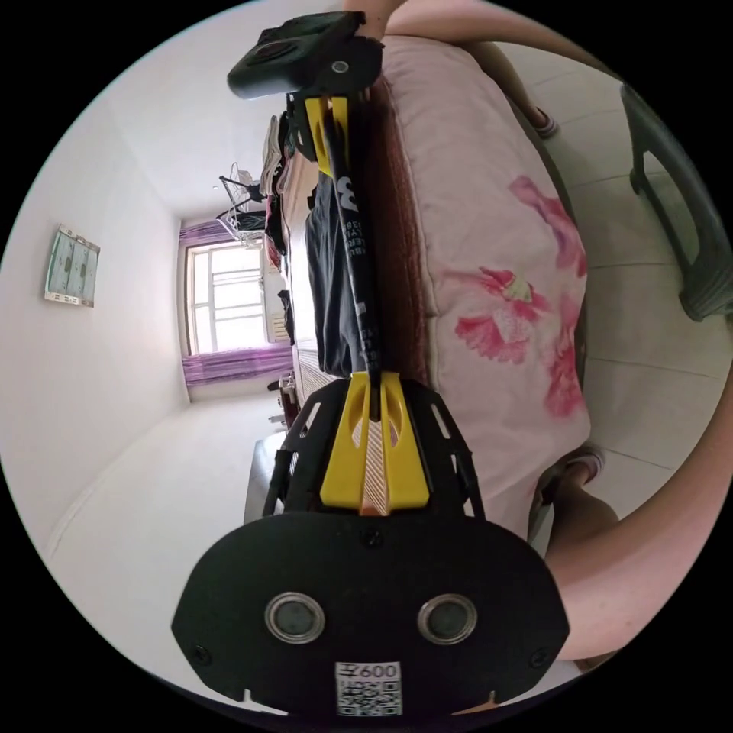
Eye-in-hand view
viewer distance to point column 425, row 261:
181 millimeters
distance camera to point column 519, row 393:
179 millimeters
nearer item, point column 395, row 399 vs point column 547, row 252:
Point column 395, row 399
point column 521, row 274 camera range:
151 millimeters
